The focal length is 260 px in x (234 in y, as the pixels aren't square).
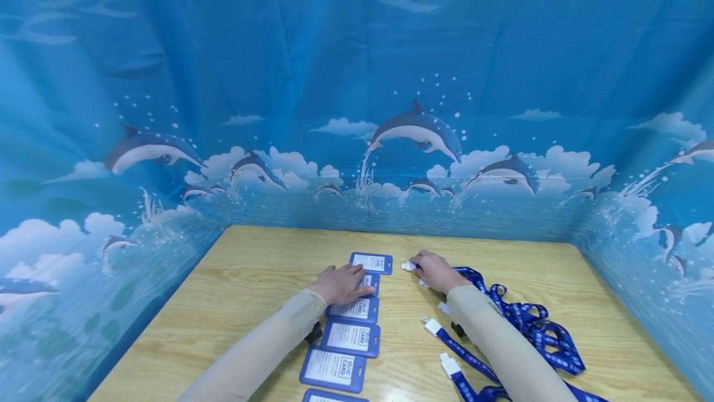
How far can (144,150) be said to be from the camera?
0.533m

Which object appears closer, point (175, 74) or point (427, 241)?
point (175, 74)

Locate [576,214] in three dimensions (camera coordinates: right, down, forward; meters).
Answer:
(0.553, 0.036, 0.669)

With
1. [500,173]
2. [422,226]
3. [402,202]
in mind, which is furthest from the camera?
[422,226]

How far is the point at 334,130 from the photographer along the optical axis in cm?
54.4

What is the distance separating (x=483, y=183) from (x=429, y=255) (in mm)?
221

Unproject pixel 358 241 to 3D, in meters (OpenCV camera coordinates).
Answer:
(0.001, 0.127, 0.757)

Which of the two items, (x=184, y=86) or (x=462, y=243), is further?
(x=462, y=243)

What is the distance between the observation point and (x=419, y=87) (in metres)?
0.472

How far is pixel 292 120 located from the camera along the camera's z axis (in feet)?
1.785

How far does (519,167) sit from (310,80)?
0.472 metres

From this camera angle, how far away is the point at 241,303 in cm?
58.2

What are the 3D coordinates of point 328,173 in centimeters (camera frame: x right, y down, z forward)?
(-6.8, -7.3, 62.1)

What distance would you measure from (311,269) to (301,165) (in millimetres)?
289

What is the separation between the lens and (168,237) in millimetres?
625

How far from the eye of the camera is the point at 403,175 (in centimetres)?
60.9

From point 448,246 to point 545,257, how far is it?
0.251 m

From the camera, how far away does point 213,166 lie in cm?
62.9

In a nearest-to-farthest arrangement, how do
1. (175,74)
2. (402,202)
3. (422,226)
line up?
(175,74), (402,202), (422,226)

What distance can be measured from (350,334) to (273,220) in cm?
41.8

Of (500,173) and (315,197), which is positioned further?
(315,197)

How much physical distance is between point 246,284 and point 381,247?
0.355 m

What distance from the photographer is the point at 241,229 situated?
2.604ft
